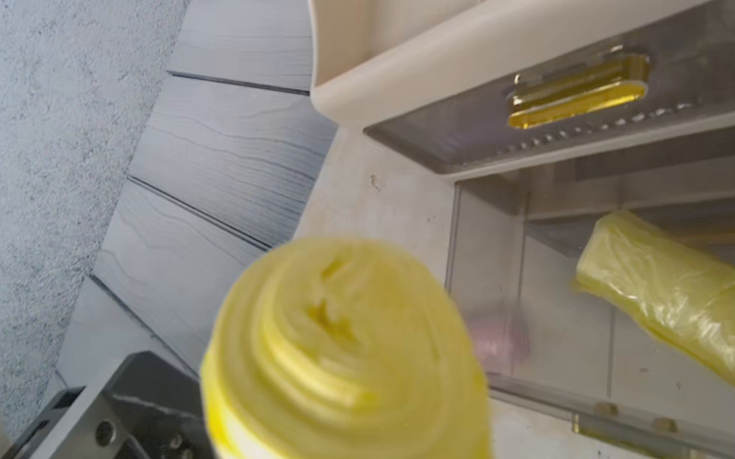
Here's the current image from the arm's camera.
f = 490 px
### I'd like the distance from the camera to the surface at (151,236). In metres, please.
0.620 m

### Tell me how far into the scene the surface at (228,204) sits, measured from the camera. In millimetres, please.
660 mm

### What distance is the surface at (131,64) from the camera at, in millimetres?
547 mm

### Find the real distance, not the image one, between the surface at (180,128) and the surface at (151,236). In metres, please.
0.135 m

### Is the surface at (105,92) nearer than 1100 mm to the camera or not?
Yep

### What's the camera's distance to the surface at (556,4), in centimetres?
15.1 cm

